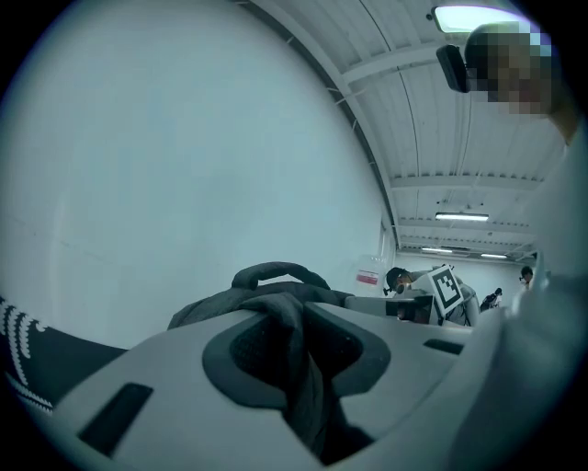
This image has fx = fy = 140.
<question>how far away is point column 294, row 214 from the camera in this shot
Tell me briefly.</question>
<answer>Somewhere near 29.4 inches.</answer>
<question>Next, the distance between point column 294, row 214 and point column 393, row 249. Tell me briefly.</question>
<answer>Roughly 234.8 inches in a straight line.</answer>
<question>How far back from the lens is point column 376, row 157? Tell me briefly.</question>
<answer>Roughly 65.3 inches.</answer>
<question>Estimate the distance between the camera and point column 409, row 139. Tell me briefly.</question>
<answer>Roughly 52.6 inches.</answer>
<question>Depth estimate for point column 258, row 144, please. Tell me briefly.</question>
<answer>Roughly 22.1 inches.</answer>
